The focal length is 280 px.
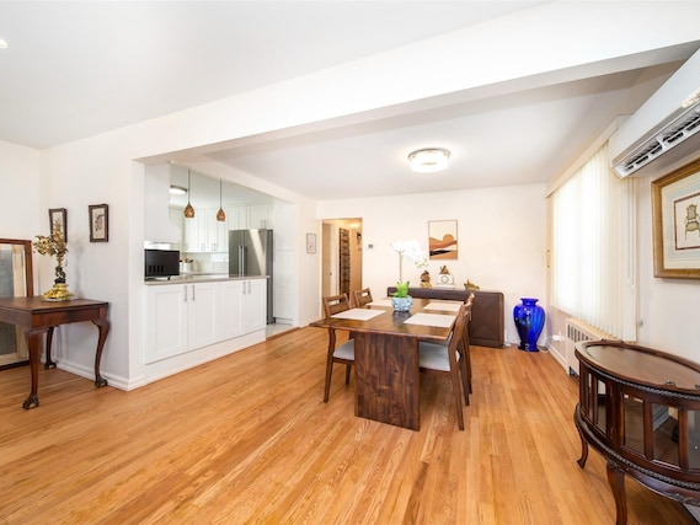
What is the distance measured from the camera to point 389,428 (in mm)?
1939

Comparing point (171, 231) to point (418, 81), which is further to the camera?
point (171, 231)

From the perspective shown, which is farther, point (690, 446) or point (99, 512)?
point (99, 512)

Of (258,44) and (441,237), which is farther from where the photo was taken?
(441,237)

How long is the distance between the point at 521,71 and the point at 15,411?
13.2ft

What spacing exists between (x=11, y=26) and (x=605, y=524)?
3729 mm

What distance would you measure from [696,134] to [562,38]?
701 mm

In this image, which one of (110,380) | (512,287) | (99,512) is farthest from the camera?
(512,287)

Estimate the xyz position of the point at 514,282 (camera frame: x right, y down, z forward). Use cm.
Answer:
(253, 30, 406)

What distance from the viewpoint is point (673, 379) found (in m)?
1.04

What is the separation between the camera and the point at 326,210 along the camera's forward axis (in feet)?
17.8

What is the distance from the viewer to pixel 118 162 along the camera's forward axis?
2657mm

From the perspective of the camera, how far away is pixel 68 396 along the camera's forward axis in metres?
2.49

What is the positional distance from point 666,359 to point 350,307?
7.22 ft

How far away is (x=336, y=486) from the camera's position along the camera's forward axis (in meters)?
1.43

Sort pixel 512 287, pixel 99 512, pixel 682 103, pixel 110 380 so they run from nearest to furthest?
pixel 682 103
pixel 99 512
pixel 110 380
pixel 512 287

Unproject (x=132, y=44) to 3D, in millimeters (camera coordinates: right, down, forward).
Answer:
(-1195, -1206, 1595)

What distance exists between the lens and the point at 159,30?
1.48 meters

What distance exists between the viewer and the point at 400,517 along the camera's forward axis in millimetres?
1245

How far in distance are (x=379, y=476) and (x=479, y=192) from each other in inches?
160

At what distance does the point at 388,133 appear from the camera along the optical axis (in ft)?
8.06

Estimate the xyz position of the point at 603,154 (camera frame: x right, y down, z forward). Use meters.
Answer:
(2.03, -0.87, 2.09)

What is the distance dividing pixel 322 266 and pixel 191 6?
4.77 meters
